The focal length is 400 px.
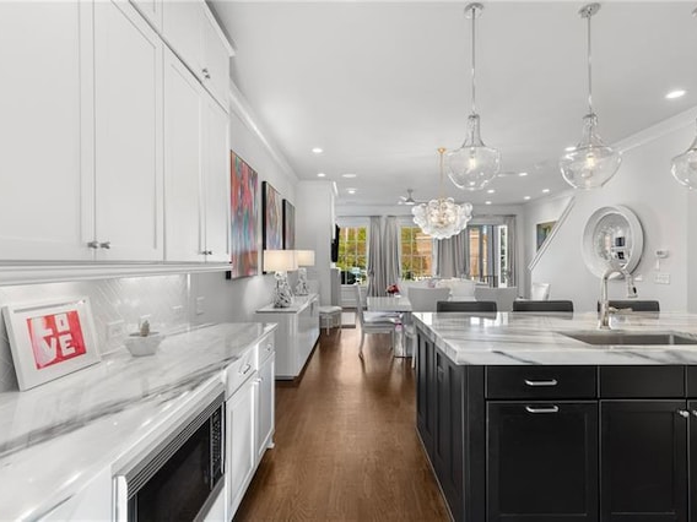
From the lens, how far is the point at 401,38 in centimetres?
266

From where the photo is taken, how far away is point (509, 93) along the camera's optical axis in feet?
11.6

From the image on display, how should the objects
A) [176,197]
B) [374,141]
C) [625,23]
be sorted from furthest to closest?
[374,141]
[625,23]
[176,197]

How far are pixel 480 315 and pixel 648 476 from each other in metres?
1.36

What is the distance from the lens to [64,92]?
1214 mm

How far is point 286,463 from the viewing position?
269 cm

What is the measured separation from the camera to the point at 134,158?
62.9 inches

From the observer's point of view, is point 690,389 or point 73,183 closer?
point 73,183

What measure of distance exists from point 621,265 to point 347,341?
4.05 meters

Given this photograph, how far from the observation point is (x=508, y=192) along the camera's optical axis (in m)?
8.75

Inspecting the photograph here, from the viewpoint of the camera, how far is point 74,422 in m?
1.15

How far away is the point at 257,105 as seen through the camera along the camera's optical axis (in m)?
3.85

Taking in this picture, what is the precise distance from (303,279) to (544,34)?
457 cm

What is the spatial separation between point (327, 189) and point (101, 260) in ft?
20.3

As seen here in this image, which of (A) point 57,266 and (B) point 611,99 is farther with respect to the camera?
(B) point 611,99

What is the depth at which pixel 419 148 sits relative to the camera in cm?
523

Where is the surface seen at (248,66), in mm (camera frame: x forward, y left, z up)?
(3072, 766, 1493)

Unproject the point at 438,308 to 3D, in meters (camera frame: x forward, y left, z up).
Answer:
(3.20, -0.73, -0.38)

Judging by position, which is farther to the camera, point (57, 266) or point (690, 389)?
point (690, 389)

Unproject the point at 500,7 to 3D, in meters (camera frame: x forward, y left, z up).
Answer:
(2.34, -0.90, 1.50)

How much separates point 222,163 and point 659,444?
2.81 m

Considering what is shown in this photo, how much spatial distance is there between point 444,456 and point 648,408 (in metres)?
1.01

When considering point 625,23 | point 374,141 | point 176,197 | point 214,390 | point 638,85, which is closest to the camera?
point 214,390
